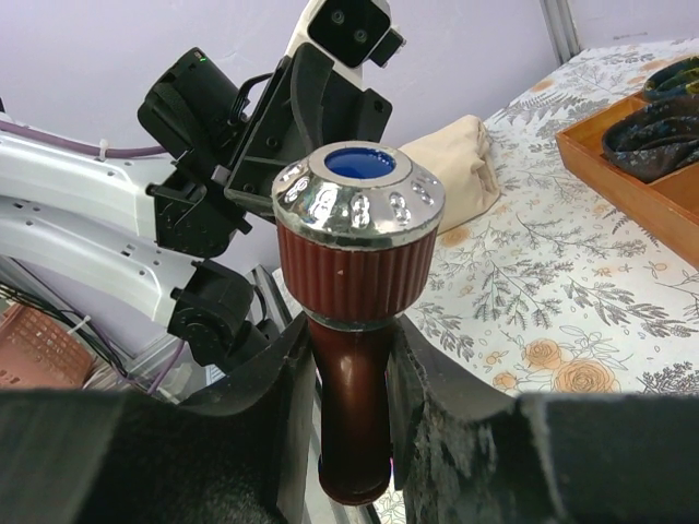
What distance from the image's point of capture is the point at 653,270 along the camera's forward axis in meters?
0.35

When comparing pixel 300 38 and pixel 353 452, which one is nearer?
pixel 353 452

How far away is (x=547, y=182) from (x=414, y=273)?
1.626 ft

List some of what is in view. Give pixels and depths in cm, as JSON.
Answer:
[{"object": "ribbed knob", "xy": [358, 238], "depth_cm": 8.3}]

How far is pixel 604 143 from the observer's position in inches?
15.84

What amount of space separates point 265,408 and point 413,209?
47 millimetres

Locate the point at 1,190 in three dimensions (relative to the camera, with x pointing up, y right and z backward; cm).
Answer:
(6.6, -30.2, -36.3)

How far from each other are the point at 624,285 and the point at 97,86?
27.65 inches

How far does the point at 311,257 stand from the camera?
3.45 inches

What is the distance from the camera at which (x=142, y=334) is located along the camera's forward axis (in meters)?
0.75

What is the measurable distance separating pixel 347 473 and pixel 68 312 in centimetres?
74.1

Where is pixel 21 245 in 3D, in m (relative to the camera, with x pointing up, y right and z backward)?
(0.021, -0.312, -0.397)

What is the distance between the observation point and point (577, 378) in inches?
12.47

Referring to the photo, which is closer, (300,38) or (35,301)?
(300,38)

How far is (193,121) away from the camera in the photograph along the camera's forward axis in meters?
0.30

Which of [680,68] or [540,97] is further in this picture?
[540,97]

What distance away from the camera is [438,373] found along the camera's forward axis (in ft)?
0.29

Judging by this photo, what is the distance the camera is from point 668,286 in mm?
334
